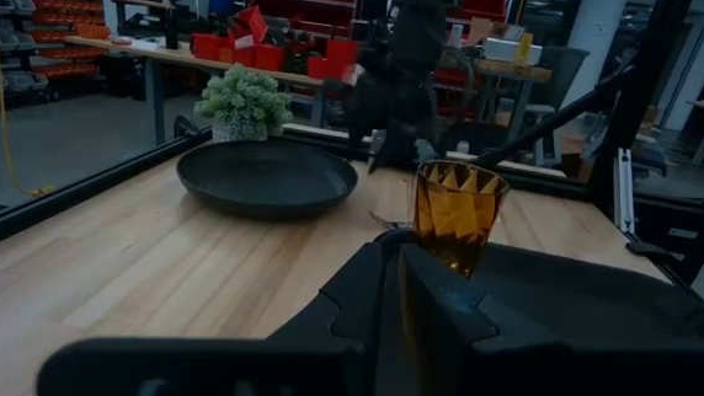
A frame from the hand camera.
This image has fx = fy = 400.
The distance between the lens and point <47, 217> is 43.5 centimetres.
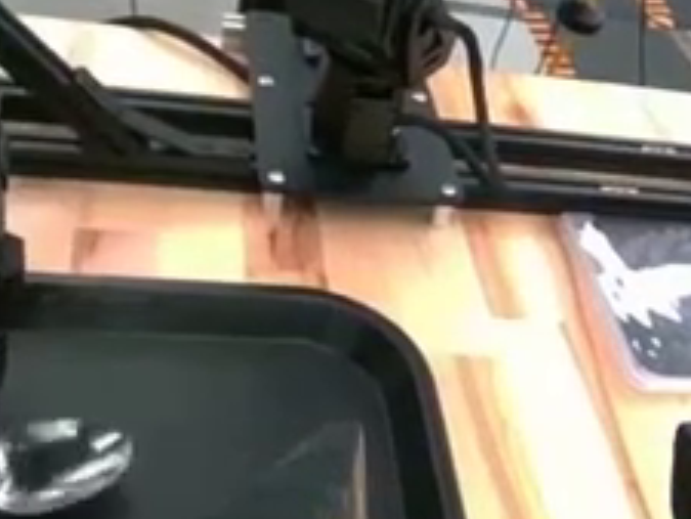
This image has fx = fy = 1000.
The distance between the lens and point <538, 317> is 58.1 centimetres.
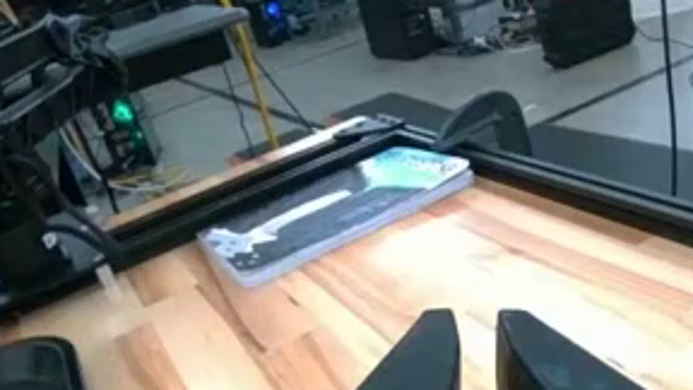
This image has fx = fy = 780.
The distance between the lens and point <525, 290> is 47.6 centimetres.
